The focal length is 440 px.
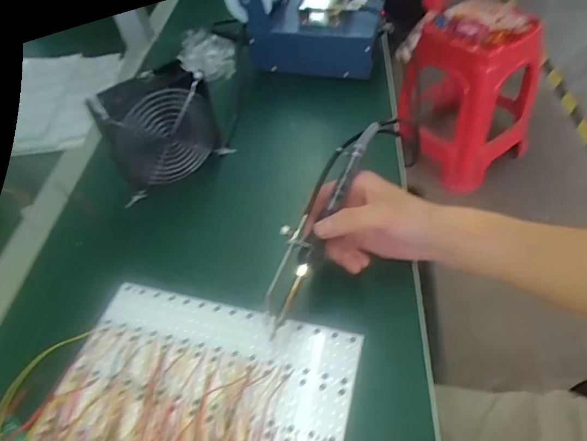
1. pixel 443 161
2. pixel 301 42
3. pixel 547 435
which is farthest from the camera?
pixel 443 161

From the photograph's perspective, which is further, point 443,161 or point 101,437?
point 443,161

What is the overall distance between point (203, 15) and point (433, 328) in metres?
0.95

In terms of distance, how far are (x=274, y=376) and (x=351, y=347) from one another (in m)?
0.07

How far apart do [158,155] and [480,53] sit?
1181 millimetres

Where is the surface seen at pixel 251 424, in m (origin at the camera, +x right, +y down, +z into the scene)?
(-0.032, 0.158, 0.339)

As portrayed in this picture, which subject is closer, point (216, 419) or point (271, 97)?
point (216, 419)

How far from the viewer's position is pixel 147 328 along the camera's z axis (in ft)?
1.32

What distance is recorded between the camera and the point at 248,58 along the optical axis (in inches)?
25.68

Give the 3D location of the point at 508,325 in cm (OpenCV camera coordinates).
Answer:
(57.2, 27.8, 116.2)

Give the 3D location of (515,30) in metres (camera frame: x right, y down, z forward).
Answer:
(0.688, -0.588, 1.357)

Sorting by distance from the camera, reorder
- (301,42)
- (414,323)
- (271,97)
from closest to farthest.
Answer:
(414,323), (301,42), (271,97)

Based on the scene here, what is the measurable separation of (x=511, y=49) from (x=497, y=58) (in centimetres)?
6.9

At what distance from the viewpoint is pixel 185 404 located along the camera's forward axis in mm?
354

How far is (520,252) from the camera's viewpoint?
382 millimetres

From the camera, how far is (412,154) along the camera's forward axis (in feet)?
4.76

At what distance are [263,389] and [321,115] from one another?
1.617 ft

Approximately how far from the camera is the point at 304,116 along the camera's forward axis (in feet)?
2.41

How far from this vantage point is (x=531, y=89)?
5.078 ft

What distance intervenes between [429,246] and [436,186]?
3.843 feet

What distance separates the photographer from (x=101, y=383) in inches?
14.55

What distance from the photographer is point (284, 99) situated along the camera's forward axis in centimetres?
70.7
